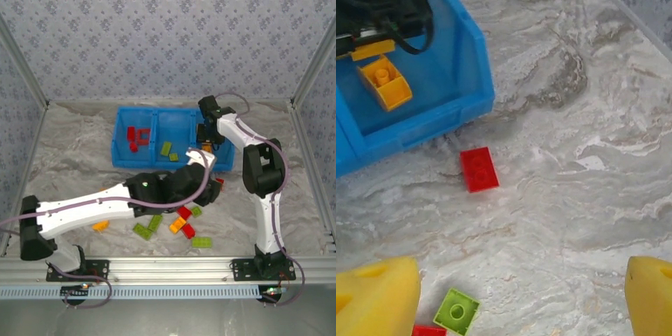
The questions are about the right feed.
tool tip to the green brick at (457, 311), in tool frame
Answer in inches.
2.3 inches to the left, then 7.6 inches down, then 5.7 inches forward.

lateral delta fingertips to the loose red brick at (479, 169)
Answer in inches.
1.8 inches to the left.

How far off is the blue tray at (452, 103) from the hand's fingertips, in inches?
11.2 inches.

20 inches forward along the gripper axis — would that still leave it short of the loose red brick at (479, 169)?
No.

